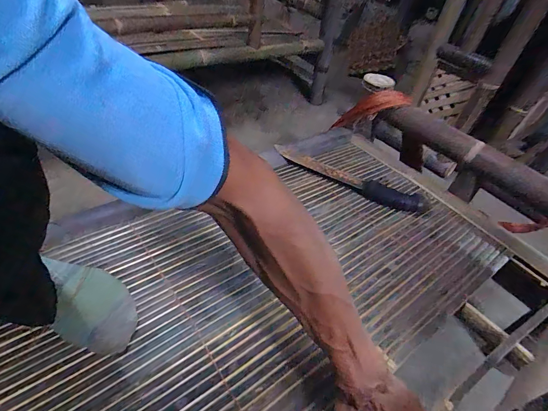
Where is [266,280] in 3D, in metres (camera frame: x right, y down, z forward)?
(-0.007, 0.069, 0.288)

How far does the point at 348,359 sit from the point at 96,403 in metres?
0.302

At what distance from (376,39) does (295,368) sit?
5.764ft

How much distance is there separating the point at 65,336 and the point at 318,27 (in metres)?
1.437

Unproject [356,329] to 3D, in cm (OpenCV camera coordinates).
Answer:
(7.7, 11.7, 29.4)

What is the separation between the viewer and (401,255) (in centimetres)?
57.4

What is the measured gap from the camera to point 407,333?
1.498ft

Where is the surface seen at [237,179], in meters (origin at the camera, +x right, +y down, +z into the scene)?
(-0.028, -0.019, 0.235)

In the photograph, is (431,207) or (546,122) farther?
(546,122)

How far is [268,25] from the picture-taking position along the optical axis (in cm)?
142.7

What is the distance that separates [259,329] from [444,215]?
481 mm

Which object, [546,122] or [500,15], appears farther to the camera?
[546,122]

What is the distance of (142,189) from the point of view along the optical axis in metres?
0.191

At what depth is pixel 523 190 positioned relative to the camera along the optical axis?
2.175ft

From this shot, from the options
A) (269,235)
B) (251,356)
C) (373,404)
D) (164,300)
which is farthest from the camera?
(164,300)

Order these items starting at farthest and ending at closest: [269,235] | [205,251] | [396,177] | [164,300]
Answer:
[396,177], [205,251], [164,300], [269,235]

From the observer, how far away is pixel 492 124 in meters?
1.263

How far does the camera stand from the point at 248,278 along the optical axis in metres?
0.499

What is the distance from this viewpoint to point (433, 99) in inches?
51.61

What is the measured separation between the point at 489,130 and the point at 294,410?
1367 millimetres

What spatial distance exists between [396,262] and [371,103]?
455mm

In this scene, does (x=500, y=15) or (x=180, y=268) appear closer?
(x=180, y=268)

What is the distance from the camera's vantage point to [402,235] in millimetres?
614
